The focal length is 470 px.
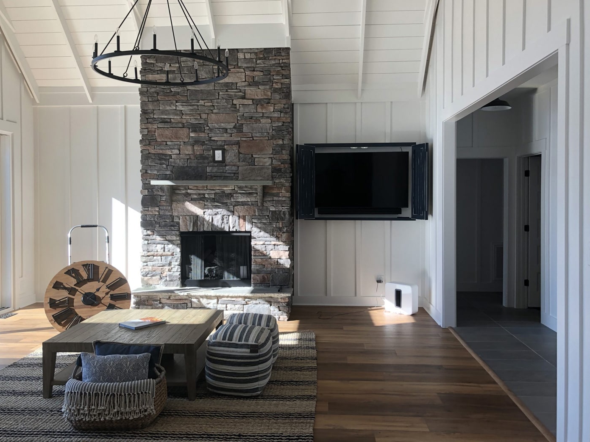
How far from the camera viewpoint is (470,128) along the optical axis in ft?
20.4

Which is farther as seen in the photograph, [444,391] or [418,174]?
[418,174]

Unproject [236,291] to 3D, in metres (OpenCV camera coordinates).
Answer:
(-0.68, 0.83, 5.51)

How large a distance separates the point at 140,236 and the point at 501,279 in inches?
210

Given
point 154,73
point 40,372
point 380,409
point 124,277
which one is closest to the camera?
point 380,409

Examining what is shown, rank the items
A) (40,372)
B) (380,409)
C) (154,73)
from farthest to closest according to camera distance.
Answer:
1. (154,73)
2. (40,372)
3. (380,409)

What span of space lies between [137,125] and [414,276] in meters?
4.13

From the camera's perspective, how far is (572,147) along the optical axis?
2492 millimetres

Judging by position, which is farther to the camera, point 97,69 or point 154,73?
point 154,73

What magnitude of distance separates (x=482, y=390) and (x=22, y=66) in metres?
6.20

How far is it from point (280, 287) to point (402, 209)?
6.09 ft

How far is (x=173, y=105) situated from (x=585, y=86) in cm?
442

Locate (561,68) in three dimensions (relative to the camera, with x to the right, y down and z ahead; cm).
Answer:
(147, -84, 259)

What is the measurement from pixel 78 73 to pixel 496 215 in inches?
248

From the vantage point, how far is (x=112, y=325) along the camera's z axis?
3.69 metres

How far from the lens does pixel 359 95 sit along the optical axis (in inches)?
238

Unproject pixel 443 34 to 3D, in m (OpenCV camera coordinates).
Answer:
(1.59, -2.00, 5.04)

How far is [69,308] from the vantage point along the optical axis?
4.60 m

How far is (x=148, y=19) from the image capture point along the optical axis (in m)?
5.51

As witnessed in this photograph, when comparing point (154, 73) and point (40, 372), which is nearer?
point (40, 372)

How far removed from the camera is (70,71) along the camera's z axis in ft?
19.8

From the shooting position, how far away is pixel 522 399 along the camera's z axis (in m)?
3.26

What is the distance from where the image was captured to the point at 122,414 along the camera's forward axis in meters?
2.74
